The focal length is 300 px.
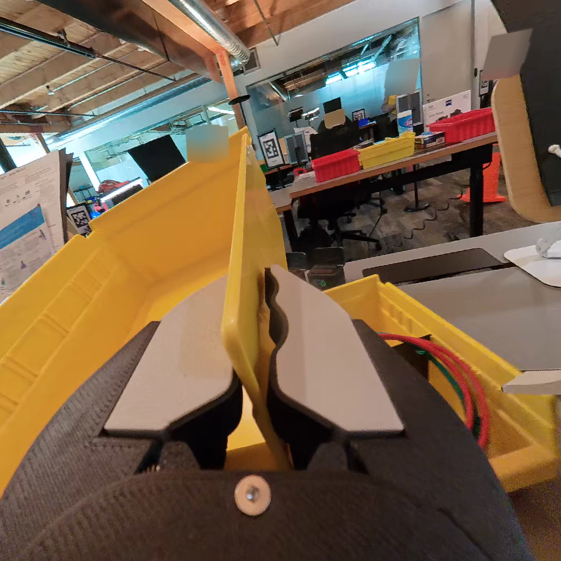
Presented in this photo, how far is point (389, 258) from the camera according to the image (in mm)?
777

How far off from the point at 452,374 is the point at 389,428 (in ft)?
0.960

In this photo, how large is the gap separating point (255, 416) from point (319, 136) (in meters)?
2.993

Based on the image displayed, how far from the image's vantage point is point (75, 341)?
247 mm

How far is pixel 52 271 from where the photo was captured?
258 millimetres

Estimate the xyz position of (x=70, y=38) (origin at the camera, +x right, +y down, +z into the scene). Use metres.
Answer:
(-3.016, -3.438, 4.168)

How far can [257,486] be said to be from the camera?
0.166 feet

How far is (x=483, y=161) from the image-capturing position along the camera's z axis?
1.719 m

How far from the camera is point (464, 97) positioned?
2010 mm

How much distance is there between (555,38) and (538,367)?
45.8 cm

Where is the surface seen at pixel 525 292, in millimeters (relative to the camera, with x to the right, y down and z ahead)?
(402, 21, 531)

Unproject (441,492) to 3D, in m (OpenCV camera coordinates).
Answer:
(0.028, 0.038, 0.055)

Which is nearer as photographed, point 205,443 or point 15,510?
point 15,510

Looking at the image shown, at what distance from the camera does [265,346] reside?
113 mm

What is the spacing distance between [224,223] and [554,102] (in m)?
0.494

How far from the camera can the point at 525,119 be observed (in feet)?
1.534

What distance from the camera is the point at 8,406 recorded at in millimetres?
184

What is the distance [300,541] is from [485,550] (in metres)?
0.029

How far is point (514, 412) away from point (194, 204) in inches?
13.93
